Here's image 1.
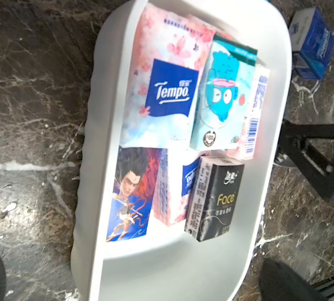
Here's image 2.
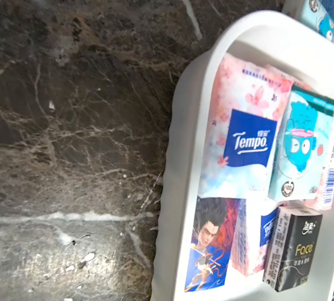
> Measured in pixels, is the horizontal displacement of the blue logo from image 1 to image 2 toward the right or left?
right
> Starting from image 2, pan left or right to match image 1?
right
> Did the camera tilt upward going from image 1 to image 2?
yes
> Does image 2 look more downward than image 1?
no
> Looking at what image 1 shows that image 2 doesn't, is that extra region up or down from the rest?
down
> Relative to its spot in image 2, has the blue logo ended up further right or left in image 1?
left
